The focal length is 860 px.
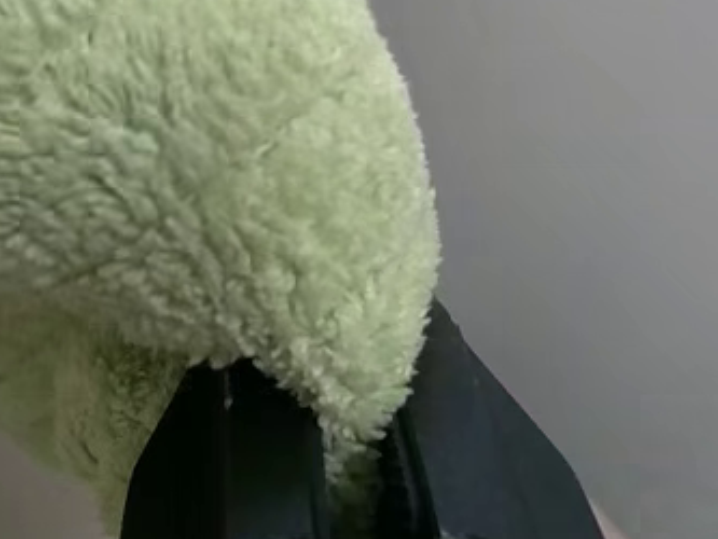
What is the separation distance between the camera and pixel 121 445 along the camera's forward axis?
0.085 metres

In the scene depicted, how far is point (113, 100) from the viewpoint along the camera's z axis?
6.2 centimetres

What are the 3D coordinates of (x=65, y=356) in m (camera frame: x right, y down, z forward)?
(-0.031, 0.009, 0.088)

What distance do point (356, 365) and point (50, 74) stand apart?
0.108ft

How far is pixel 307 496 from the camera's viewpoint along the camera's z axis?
64 mm

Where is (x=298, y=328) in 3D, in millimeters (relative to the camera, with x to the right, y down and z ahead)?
(-5, 5, 67)

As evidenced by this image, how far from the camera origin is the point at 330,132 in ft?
0.225

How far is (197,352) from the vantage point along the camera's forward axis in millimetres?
69

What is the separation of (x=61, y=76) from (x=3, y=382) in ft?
0.169

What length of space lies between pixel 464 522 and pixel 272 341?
1.9cm

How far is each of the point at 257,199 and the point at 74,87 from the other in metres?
0.016

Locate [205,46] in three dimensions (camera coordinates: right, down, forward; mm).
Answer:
(-12, -17, 64)

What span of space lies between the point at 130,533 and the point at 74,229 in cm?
2.3

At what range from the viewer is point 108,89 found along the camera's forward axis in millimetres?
62

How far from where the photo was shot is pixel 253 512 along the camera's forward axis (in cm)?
6.2

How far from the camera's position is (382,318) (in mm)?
71

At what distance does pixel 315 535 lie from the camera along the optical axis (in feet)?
0.204
